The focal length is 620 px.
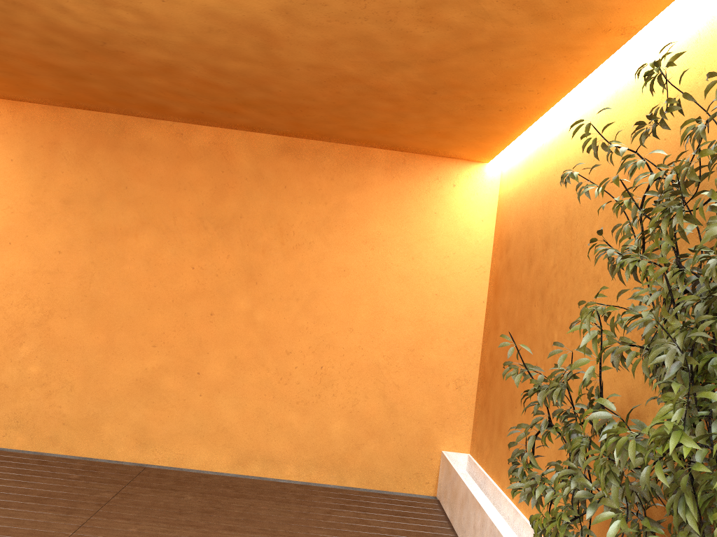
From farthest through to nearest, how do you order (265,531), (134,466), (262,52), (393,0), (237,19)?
(134,466), (265,531), (262,52), (237,19), (393,0)

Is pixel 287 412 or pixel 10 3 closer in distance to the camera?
pixel 10 3

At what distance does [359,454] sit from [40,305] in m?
3.06

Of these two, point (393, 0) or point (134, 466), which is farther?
point (134, 466)

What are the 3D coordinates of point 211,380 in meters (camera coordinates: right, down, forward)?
(-1.28, 0.97, 5.41)

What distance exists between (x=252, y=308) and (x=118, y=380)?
4.27ft

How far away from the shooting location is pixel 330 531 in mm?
4302

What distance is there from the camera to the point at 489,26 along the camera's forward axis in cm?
298

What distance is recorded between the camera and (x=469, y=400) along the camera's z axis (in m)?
5.50

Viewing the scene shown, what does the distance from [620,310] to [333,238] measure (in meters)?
2.99

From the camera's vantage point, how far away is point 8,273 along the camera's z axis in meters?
5.39

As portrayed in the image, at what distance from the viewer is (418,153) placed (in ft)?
18.3

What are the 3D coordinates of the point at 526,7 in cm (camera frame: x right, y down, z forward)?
(75, -116, 276)

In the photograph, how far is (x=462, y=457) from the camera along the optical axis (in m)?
5.45

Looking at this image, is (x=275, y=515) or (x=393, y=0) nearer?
(x=393, y=0)

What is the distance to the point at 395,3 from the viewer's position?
2.87 m

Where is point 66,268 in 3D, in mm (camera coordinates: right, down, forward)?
(-2541, 3, 5410)

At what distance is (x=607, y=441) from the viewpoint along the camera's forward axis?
1738 mm

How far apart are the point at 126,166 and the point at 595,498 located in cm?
479

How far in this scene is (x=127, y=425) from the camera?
5367mm

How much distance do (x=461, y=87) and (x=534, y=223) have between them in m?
1.20

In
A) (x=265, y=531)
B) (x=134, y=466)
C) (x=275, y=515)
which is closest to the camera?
(x=265, y=531)

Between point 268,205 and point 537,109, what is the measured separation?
2.49 meters
